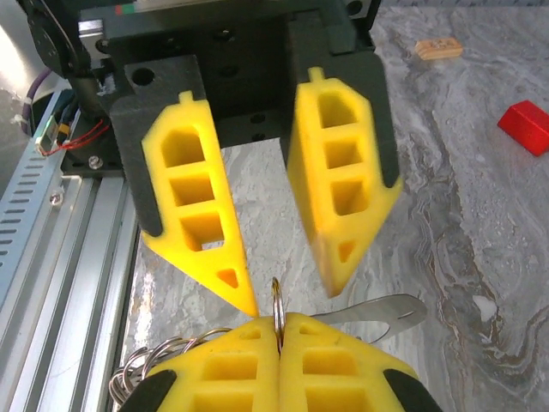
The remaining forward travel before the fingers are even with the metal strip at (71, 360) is 4 inches.
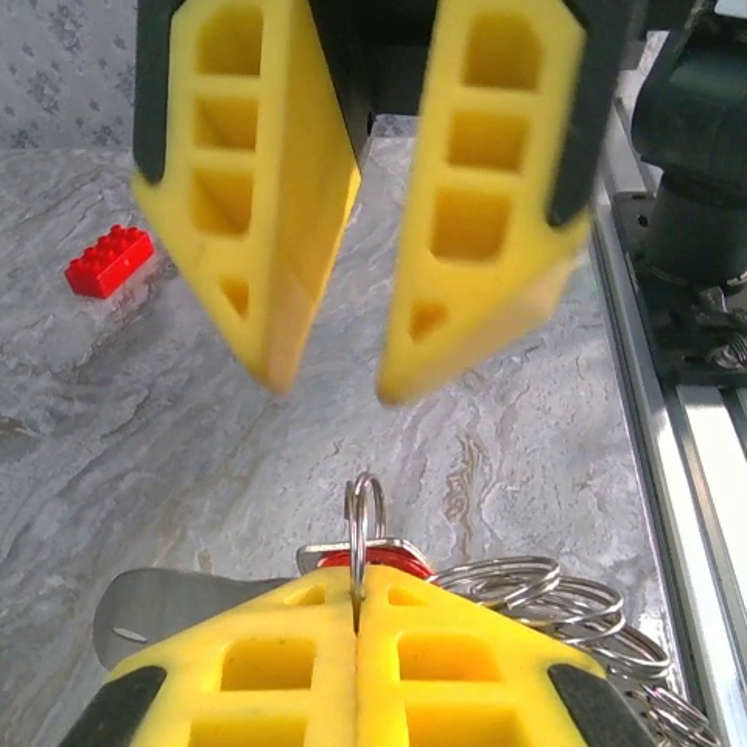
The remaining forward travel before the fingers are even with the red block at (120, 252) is 15 inches.
